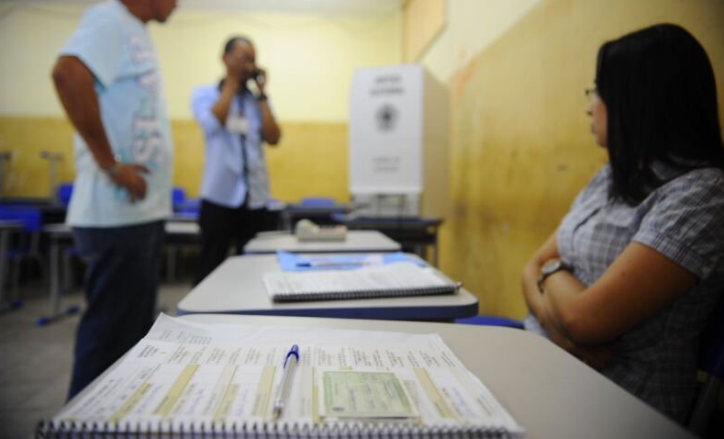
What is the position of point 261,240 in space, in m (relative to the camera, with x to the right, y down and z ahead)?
(-0.42, 0.09, 1.84)

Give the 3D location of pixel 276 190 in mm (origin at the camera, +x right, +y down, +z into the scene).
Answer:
(-1079, -367, 5604)

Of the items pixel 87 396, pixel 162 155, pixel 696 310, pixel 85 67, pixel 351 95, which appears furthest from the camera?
pixel 351 95

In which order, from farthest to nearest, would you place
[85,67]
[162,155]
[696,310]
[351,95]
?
[351,95] > [162,155] > [85,67] > [696,310]

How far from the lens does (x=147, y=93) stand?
151 cm

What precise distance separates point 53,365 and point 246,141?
1634 mm

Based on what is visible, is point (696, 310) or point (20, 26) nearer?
point (696, 310)

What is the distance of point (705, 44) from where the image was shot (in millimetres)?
1042

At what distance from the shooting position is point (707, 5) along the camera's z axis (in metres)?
1.05

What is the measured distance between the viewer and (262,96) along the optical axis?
239 centimetres

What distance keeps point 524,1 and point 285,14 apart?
4145mm

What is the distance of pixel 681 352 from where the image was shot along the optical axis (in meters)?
0.87

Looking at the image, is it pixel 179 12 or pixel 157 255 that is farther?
pixel 179 12

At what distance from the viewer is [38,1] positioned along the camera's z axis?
5.30 metres

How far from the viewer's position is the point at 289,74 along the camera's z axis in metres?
5.62

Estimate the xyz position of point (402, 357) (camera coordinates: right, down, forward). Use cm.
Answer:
(5, 16, 53)

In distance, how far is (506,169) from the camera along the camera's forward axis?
234 centimetres

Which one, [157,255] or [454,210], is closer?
[157,255]

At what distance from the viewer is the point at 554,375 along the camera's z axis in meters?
0.53

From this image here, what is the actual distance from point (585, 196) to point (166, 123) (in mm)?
1428

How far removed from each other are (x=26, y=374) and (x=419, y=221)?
225 centimetres

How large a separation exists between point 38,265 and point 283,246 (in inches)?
186

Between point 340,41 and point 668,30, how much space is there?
5181 millimetres
